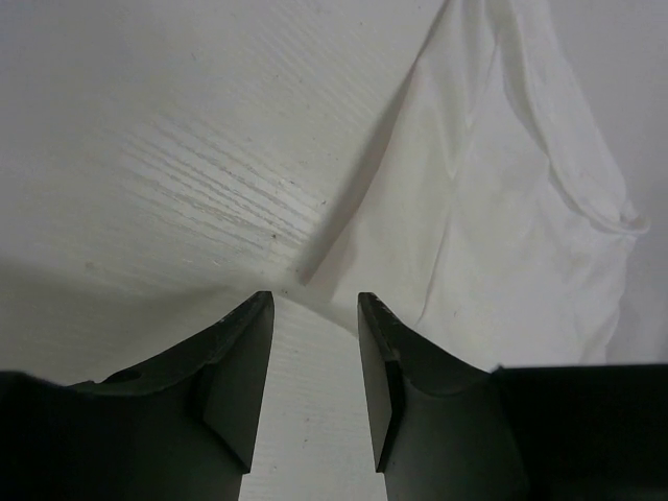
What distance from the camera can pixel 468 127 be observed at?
0.23 metres

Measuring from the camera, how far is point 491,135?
0.810 ft

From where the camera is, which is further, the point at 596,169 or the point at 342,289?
the point at 596,169

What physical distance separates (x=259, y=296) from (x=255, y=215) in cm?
4.0

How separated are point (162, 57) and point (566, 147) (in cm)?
29.0

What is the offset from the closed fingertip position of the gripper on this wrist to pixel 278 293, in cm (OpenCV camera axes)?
(-1.6, -0.1, 2.4)

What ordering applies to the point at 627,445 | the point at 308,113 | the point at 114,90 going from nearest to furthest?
the point at 627,445 < the point at 114,90 < the point at 308,113

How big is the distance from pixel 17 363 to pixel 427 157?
0.20 metres

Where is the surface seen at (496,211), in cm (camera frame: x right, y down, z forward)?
(10.9, -2.9, 26.0)

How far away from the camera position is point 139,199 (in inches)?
5.40

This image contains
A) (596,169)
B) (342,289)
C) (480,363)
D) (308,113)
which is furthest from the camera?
(596,169)

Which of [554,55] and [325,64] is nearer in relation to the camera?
[325,64]

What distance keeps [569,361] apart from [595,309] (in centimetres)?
5.9

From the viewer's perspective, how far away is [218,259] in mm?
156

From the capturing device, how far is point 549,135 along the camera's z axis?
0.29 meters

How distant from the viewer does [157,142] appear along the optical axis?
13.8 cm

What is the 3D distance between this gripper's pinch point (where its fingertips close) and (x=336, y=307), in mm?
45

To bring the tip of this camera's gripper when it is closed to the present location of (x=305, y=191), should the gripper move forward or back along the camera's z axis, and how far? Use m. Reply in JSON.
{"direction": "forward", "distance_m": 0.025}

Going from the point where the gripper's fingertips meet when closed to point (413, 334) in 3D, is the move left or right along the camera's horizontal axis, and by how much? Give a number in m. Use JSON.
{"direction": "right", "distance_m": 0.026}

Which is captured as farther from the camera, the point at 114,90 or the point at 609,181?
the point at 609,181

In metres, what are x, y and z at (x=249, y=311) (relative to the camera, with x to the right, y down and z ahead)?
(-0.022, 0.016, 0.119)

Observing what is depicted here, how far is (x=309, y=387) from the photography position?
0.19 m

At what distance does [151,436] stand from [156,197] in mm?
103

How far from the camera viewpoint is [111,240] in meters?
0.13

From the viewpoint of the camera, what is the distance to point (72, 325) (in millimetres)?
130

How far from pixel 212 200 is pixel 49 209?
0.05 m

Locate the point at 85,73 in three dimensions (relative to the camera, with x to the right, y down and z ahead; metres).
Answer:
(-0.074, -0.056, 0.124)
